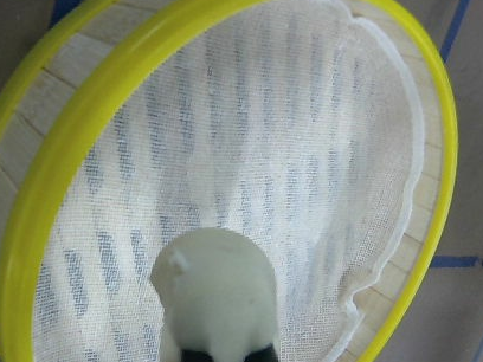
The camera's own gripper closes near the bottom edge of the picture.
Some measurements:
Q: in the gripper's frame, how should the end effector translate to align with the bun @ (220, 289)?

Translate 0.1 centimetres to the left and 2.3 centimetres up.

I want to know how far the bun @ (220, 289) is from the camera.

Around 14.7 centimetres.

